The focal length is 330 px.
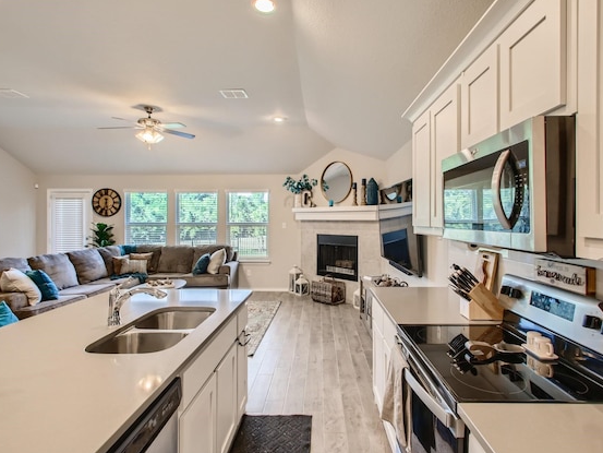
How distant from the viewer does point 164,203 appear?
23.1 ft

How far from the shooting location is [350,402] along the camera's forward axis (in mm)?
2562

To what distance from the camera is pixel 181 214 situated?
7020mm

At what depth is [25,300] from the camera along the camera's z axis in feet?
12.8

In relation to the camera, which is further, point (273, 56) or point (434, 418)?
point (273, 56)

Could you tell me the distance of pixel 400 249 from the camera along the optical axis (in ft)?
10.4

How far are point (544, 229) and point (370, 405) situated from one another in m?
2.09

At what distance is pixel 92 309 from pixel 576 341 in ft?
8.02

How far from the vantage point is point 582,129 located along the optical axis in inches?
33.1

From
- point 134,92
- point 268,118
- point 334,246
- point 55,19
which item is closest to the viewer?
point 55,19

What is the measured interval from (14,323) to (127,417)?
4.49 feet

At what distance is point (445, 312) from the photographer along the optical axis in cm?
179

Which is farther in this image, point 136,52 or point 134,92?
point 134,92

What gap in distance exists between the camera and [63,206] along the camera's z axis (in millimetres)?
7253

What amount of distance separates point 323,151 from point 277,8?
12.4 feet

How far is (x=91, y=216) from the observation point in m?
7.13

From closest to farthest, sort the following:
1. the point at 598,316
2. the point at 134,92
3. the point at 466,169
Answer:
the point at 598,316 → the point at 466,169 → the point at 134,92

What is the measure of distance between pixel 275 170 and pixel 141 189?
2.87 metres

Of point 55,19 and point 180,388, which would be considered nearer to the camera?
point 180,388

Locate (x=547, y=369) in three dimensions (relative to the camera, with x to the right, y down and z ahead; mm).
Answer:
(847, 490, 1084)

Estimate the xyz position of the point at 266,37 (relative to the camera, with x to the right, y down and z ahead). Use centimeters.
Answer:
(-29, -159, 278)

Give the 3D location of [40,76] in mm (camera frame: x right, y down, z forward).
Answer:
(-2791, -1607, 3667)

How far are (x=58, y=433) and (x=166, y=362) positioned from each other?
1.35 feet
